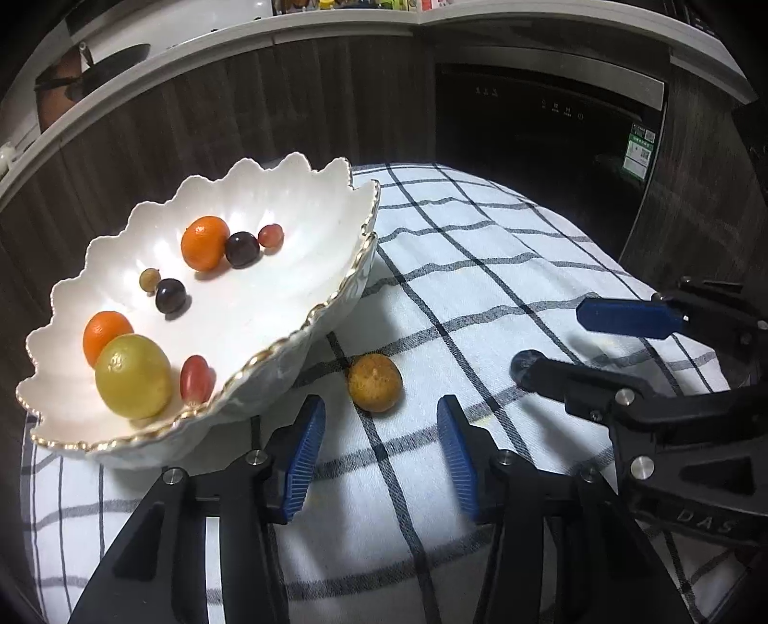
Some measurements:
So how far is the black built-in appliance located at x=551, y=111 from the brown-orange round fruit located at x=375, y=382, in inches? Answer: That's roughly 22.1 inches.
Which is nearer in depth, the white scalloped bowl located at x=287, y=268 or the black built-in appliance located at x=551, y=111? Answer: Should be the white scalloped bowl.
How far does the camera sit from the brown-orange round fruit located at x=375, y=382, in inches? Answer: I'd say 4.9 inches.
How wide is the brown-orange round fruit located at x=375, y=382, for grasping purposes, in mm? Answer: Roughly 25 millimeters.
